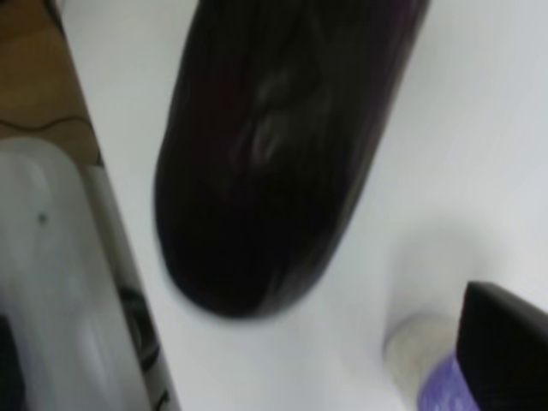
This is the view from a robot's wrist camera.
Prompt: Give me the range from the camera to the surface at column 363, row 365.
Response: 35.4 cm.

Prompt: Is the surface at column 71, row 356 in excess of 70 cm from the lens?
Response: No.

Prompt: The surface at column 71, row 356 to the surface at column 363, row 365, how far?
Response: 31.2 cm.

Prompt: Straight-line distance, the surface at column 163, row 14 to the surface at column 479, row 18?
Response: 21.5 cm.

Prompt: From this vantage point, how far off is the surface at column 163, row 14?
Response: 36.1 cm.

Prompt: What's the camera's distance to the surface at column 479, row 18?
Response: 35.9 cm.

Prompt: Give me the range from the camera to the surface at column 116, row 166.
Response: 35.9 cm.

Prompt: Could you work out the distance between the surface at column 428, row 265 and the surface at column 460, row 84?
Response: 12.5 cm.

